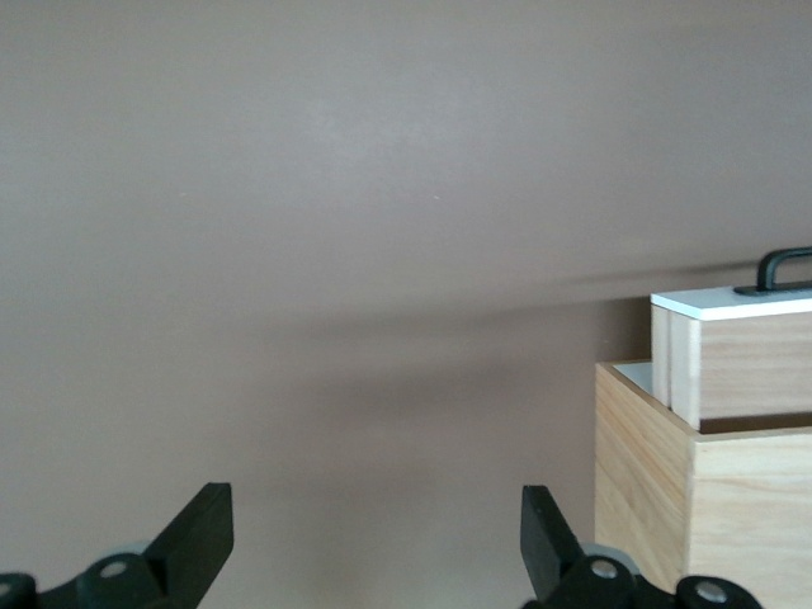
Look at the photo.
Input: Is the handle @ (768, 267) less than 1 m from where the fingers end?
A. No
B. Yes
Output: B.
